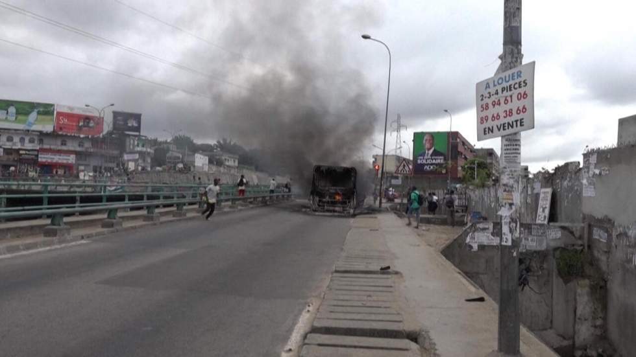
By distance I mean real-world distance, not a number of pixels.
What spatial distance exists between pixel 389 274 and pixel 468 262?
4614 millimetres

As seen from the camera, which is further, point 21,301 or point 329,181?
point 329,181

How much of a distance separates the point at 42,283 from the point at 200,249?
4222mm

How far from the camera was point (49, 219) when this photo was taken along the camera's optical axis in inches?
522

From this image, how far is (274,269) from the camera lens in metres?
9.38

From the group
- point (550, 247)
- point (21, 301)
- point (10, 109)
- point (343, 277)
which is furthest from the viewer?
point (10, 109)

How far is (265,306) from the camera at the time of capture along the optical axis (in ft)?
21.7

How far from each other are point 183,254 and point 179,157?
199ft

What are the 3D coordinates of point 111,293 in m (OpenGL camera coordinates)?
(-2.67, -1.50, -6.84)

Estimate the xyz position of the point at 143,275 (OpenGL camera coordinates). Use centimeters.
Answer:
(-272, -150, -820)

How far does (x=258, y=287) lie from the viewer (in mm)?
7730

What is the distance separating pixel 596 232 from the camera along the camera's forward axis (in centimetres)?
916

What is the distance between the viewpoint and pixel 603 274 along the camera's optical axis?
28.9 ft

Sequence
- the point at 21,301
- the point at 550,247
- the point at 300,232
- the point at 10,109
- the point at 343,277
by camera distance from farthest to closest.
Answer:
the point at 10,109 > the point at 300,232 > the point at 550,247 > the point at 343,277 > the point at 21,301

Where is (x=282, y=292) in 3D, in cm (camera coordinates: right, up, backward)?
(-50, -163, -750)

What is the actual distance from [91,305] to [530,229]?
325 inches

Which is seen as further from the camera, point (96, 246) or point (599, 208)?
point (96, 246)

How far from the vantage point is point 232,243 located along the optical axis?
12.5 m

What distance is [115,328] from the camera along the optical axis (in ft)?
17.6

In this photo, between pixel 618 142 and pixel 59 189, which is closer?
pixel 618 142

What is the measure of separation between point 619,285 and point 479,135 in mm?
4966

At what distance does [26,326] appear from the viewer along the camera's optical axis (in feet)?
17.2

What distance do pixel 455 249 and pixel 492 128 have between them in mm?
8783
